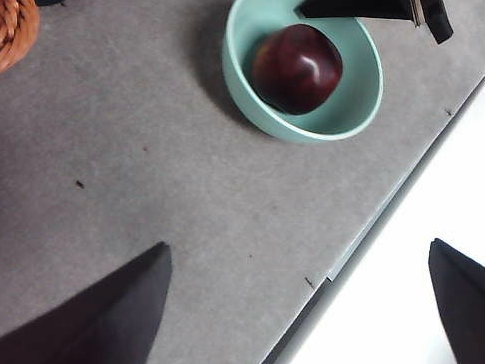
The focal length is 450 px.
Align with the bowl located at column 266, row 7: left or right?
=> left
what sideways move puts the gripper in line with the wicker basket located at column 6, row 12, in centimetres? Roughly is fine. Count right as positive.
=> -14
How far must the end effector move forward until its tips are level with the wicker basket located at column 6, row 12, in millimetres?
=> 125
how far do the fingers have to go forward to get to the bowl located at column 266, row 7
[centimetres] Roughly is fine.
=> 24
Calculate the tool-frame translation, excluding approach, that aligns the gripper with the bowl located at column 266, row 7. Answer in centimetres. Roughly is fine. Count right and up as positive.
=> -3, 5
